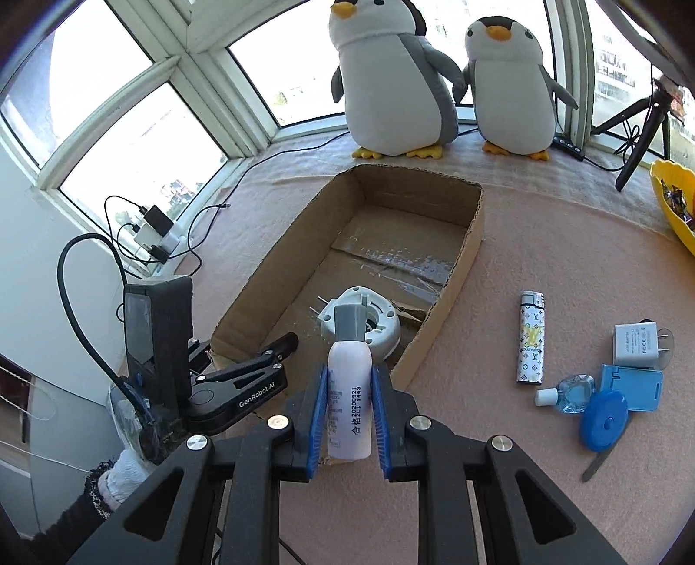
the grey cap near (350,323) further than 30 cm from cam
a) Yes
b) No
b

If you measured straight from the adapter near (387,335) to the grey cap near (350,323) with a ruler, what would you get?
a) 10.2 cm
b) 5.1 cm
c) 7.2 cm
c

Can you see whether the lighter near (531,343) or the point at (329,201) is farther from the camera?
a) the lighter near (531,343)
b) the point at (329,201)
b

What's the 3D distance the point at (553,174) to the lighter near (531,343)?
a) 25.5 cm
b) 17.9 cm
a

Between the adapter near (387,335) and the point at (363,105), which is further from where the shot was taken?
a) the point at (363,105)
b) the adapter near (387,335)
a

Is it the point at (377,484) or the point at (538,181) that's closer to the camera?
a) the point at (377,484)
b) the point at (538,181)
a

